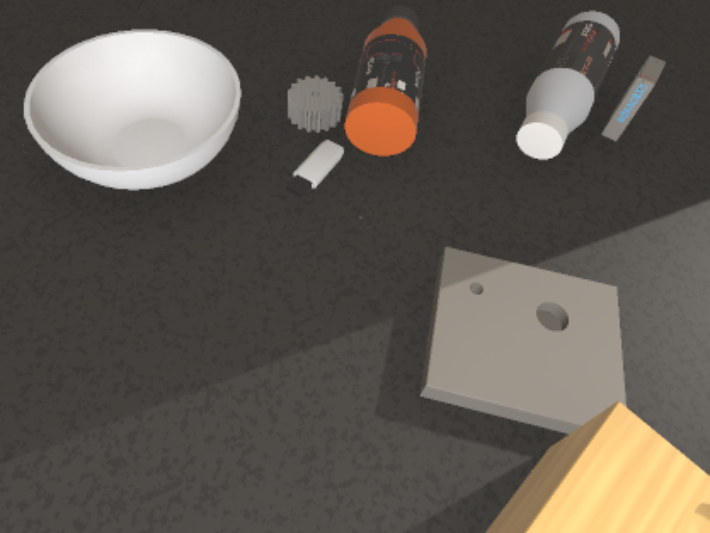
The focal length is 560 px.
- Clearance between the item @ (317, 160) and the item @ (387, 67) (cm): 0.7cm
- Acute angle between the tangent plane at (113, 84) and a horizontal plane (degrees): 53 deg
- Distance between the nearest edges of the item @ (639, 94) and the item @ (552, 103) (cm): 1.6cm
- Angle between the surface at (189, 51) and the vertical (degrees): 13 deg
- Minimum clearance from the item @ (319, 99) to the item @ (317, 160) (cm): 1.3cm
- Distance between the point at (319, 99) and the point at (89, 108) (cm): 15.2cm
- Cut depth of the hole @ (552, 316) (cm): 1.0cm
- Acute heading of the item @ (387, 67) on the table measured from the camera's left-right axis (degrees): 81 deg
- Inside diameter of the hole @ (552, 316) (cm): 1.8cm
